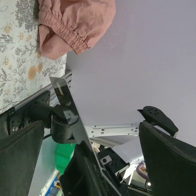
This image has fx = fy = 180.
The pink cloth seen at [75, 21] lies ahead of the gripper tips, along the gripper axis, by 0.37 meters.
The left-right offset of the pink cloth seen at [75, 21] with respect to the end effector is 0.05 meters to the left.
